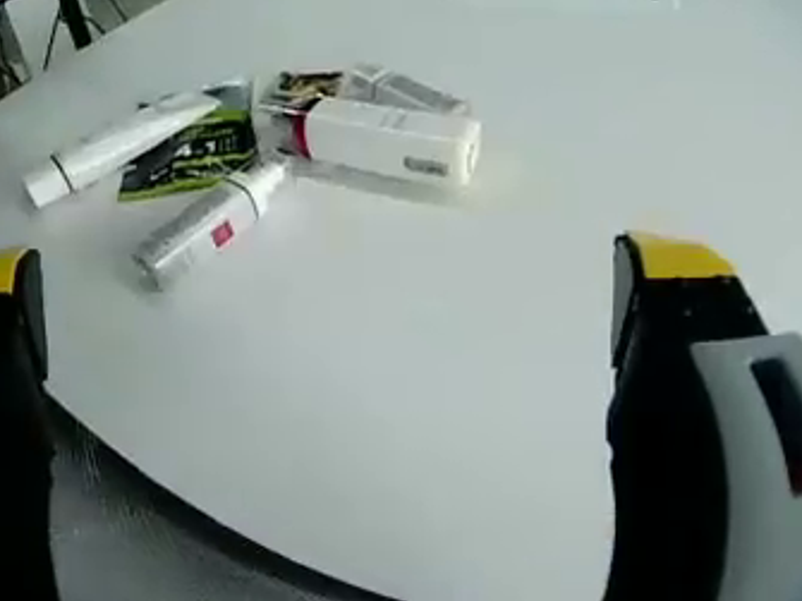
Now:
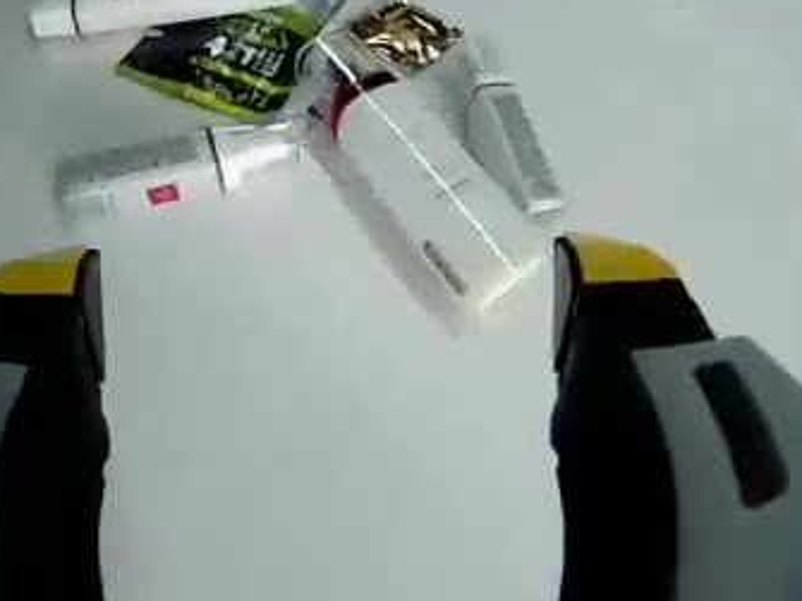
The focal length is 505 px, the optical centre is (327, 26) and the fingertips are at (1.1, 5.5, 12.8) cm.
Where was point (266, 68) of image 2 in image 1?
[229, 146]
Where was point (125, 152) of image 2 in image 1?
[181, 217]
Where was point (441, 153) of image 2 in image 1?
[377, 115]
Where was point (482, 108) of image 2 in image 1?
[383, 91]
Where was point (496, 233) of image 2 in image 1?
[439, 131]
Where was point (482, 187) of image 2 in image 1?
[414, 115]
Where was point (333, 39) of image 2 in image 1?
[265, 103]
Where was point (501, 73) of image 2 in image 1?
[382, 70]
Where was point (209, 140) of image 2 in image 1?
[231, 182]
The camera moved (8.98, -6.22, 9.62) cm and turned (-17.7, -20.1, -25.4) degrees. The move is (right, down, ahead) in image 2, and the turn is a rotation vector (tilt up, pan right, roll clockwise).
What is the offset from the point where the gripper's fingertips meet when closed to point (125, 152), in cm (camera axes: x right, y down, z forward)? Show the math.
In image 1: (181, 217)
Lens distortion: significant, but it mostly cancels in the depth
Corrected for the turn = (181, 217) rotated by (17.7, 20.1, 25.4) degrees = (333, 16)
Shift in x = 333 - 125 = 208 px
Pixels from centre = 333 - 327 = 6 px
Depth = (focal length * move right - pixels from centre * move ahead) / shift = (505 * 8.98 - 6 * 9.62) / 208 = (4534.9 - 57.72) / 208 = 4477.18 / 208 = 21.5 cm
Right of the camera: about -9.3 cm
Down from the camera: about 5.8 cm
Offset = (right, down, depth) - fingertips = (-9.3, 5.8, 21.5) - (1.1, 5.5, 12.8) = (-10.4, 0.3, 8.7) cm
Between the fingers? no
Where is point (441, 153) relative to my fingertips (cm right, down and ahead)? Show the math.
In image 1: (377, 115)
Lens distortion: small
Corrected for the turn = (377, 115) rotated by (17.7, 20.1, 25.4) degrees = (551, 18)
Shift in y = 18 - 153 = -135 px
Pixels from centre = 18 - 26 = -8 px
Depth = (focal length * move down - pixels from centre * move ahead) / shift = (505 * (-6.22) - (-8) * 9.62) / (-135) = (-3141.1 - (-76.96)) / (-135) = -3064.14 / (-135) = 22.7 cm
Right of the camera: about 5.4 cm
Down from the camera: about 5.9 cm
Offset = (right, down, depth) - fingertips = (5.4, 5.9, 22.7) - (1.1, 5.5, 12.8) = (4.3, 0.4, 9.9) cm
Between the fingers? no
